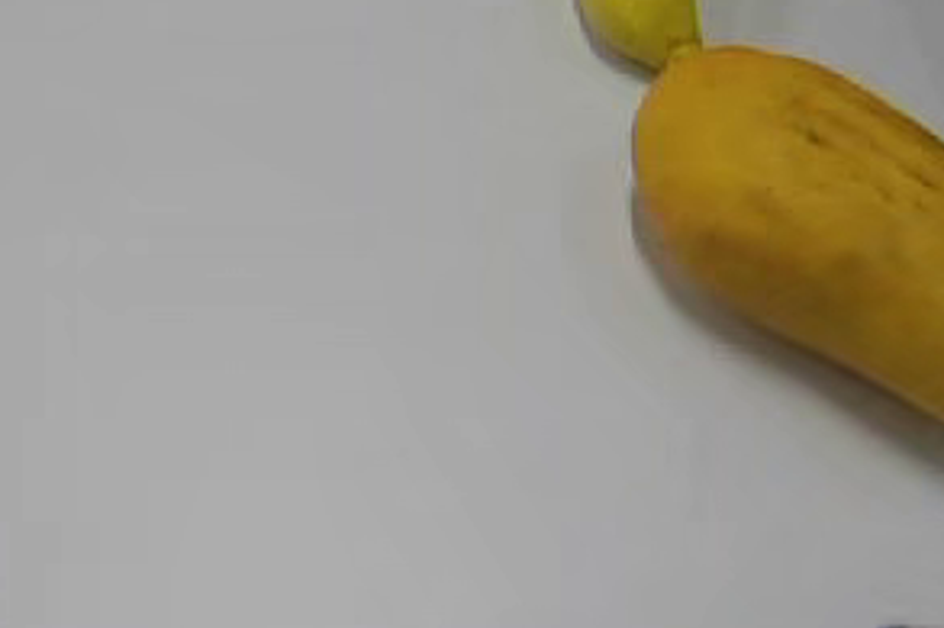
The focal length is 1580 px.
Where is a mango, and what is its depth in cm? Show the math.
Pixel: (848, 236)
Opposite edges: (795, 339), (911, 120)
Size in the image = √((911 − 795)² + (339 − 120)²) = 248 px
Actual size ≈ 5.8 cm
Depth = focal length × actual size / size in the image = 1580 × 5.8 / 248 = 37.0 cm
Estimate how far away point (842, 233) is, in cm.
35.4
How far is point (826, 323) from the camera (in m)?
0.362
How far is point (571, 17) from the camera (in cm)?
47.3
